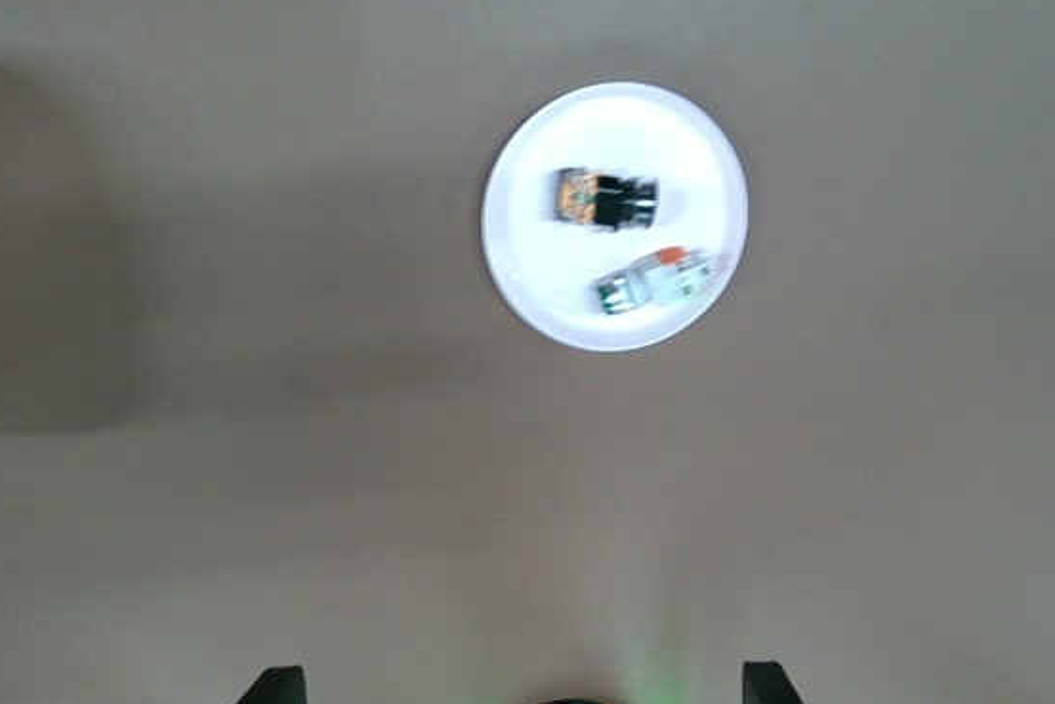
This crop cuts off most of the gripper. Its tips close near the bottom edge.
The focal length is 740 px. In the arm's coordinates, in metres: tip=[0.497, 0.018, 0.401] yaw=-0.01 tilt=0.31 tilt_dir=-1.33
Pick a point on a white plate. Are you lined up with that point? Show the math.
White plate: pixel (617, 128)
Spot straight below the gripper: (506, 270)
Offset right in the image ≈ 0.078 m
Offset up in the image ≈ 0.094 m
Image right, in the arm's axes = (cos(yaw), sin(yaw)) = (cos(-0.01), sin(-0.01)) = (1.000, -0.010)
Image up, in the arm's axes = (-sin(yaw), cos(yaw)) = (0.010, 1.000)
Move = offset right × image right + offset up × image up = 0.078 × (1.000, -0.010) + 0.094 × (0.010, 1.000) = (0.079, 0.093) m
Goal = tip + move = (0.497, 0.018) + (0.079, 0.093) = (0.576, 0.111) m
Distance to move = √(0.079² + 0.093²) = 0.122 m
Lined up (within 0.02 m)? 0.122 ≥ 0.02, so no
